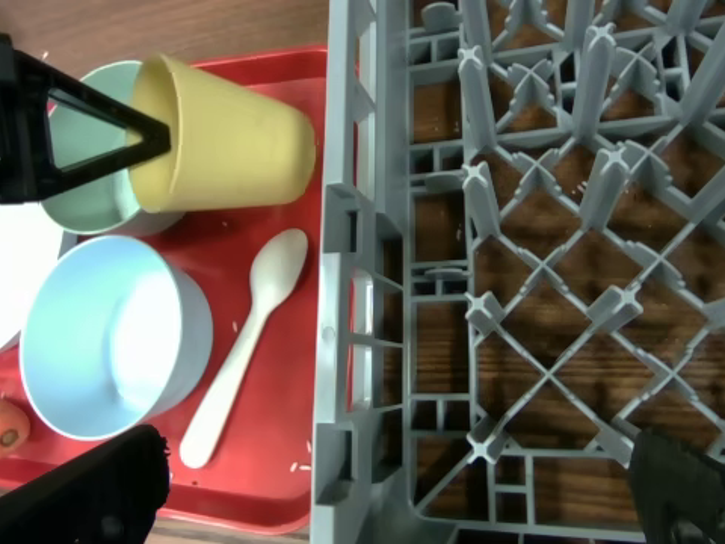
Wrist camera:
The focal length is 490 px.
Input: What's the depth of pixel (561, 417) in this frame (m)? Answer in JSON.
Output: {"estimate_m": 0.240}
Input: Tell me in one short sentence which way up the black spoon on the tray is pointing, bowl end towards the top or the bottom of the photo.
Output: The spoon is white, not black, and its bowl end points towards the top of the photo.
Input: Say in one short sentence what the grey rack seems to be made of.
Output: The grey rack seems to be made of plastic.
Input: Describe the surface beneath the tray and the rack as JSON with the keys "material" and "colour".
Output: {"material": "wood or wood-look", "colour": "brown"}
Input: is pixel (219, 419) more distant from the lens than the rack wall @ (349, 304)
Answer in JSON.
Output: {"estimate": true}
